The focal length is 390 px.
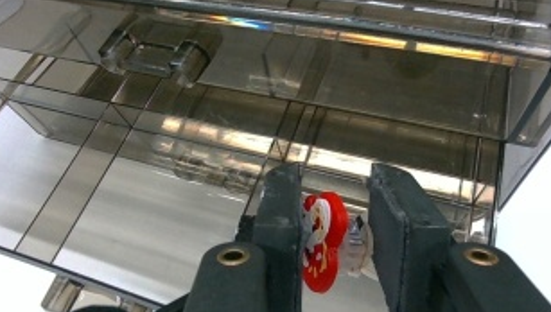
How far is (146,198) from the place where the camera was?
0.202 meters

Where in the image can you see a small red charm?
[323,253]

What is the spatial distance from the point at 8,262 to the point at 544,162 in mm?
263

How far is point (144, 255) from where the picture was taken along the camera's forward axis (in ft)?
0.604

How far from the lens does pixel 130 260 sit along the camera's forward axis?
184 mm

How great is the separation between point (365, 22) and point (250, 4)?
0.031m

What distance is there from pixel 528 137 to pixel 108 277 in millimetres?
175

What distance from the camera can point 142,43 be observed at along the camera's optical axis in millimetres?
128

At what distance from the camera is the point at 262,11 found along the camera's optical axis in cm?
10.2

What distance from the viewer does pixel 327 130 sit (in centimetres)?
20.8

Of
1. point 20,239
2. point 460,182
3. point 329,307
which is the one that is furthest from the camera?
point 20,239

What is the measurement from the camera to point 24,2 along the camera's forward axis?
0.136 m

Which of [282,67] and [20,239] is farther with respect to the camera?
[20,239]

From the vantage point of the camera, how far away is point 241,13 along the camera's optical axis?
105 mm

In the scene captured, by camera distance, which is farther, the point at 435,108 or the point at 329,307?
the point at 329,307

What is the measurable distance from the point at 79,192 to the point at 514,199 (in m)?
0.216

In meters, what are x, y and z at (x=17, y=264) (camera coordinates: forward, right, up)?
(0.191, -0.122, -0.052)

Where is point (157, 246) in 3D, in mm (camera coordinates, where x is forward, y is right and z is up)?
(186, -55, -43)
